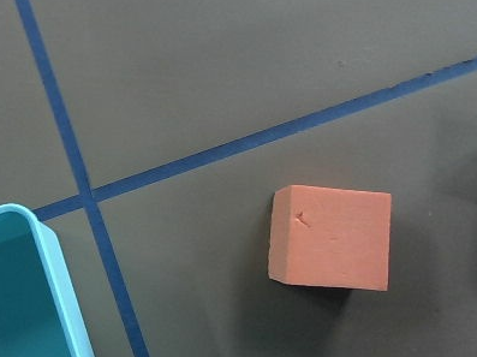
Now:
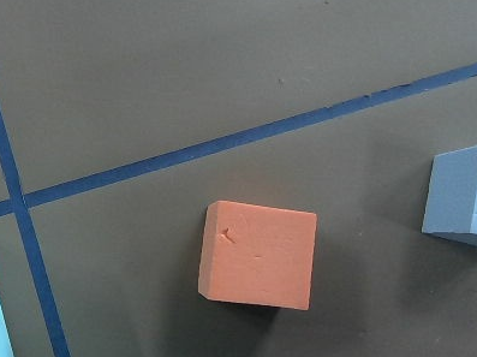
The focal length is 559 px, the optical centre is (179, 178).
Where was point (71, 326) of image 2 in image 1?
[146, 316]
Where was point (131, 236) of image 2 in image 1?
[200, 225]
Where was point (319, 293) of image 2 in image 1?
[393, 274]
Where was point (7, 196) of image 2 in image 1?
[77, 192]
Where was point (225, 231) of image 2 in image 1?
[299, 215]
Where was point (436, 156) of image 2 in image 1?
out of view
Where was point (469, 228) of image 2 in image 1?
out of view
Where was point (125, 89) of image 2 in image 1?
[186, 80]
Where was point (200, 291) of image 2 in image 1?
[272, 277]
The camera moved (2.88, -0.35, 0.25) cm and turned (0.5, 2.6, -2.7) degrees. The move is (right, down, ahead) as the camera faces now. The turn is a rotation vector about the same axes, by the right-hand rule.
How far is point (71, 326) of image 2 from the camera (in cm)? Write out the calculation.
Match in image 1: (146, 316)
Lens distortion: small
With the camera's turn undone = (146, 316) rotated by (-0.5, -2.6, 2.7) degrees = (114, 319)
Disparity in x = 114 − 71 = 43 px
Pixels from centre = 114 − 179 = -65 px
Depth = (focal length × move right − pixels from centre × move ahead) / disparity = (559 × 2.88 − (-65) × 0.25) / 43 = (1609.92 − (-16.25)) / 43 = 1626.17 / 43 = 37.8 cm
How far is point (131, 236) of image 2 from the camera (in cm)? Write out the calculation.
Match in image 1: (200, 225)
Lens distortion: small
With the camera's turn undone = (200, 225) rotated by (-0.5, -2.6, 2.7) degrees = (172, 230)
Disparity in x = 172 − 131 = 41 px
Pixels from centre = 172 − 179 = -7 px
Depth = (focal length × move right − pixels from centre × move ahead) / disparity = (559 × 2.88 − (-7) × 0.25) / 41 = (1609.92 − (-1.75)) / 41 = 1611.67 / 41 = 39.3 cm
